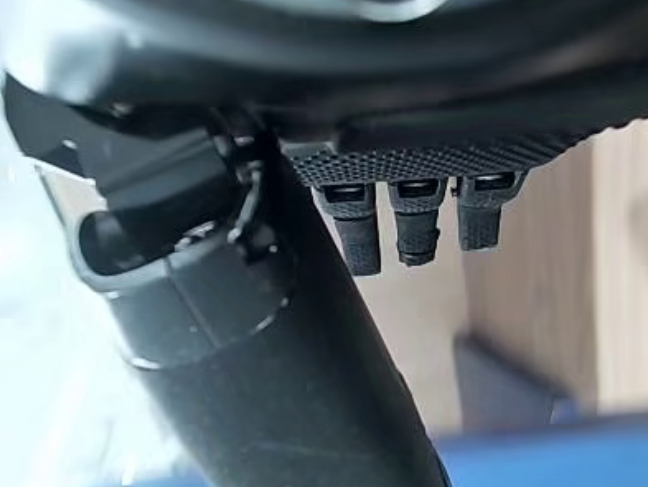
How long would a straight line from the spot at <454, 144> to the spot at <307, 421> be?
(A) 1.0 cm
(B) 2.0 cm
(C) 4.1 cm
C
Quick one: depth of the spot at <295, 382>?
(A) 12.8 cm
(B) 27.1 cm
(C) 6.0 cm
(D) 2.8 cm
C
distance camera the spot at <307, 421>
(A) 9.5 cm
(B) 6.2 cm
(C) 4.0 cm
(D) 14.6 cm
B
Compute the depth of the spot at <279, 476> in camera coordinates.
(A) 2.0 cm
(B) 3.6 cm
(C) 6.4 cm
C
